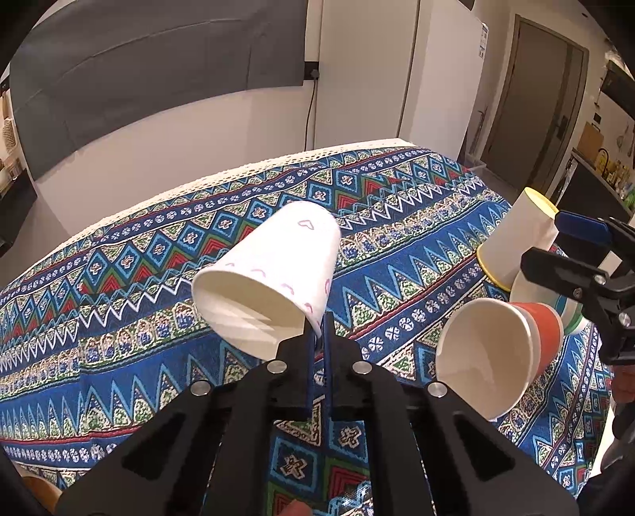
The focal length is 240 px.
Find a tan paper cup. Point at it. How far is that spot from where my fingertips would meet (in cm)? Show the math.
Where the fingertips would meet: pixel (316, 322), depth ≈ 13.1 cm
Tan paper cup: pixel (256, 296), depth ≈ 13.3 cm
Ahead = object depth − fingertip depth = 13.3 − 13.1 = 0.2 cm
Right of the fingertips ≈ -3.3 cm
Down from the fingertips ≈ -1.4 cm
Distance = √(ahead² + right² + down²) = √(0.2² + (-3.3)² + (-1.4)²) = 3.6 cm
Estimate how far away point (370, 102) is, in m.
0.708
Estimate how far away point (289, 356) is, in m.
0.086
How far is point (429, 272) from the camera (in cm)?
20.2
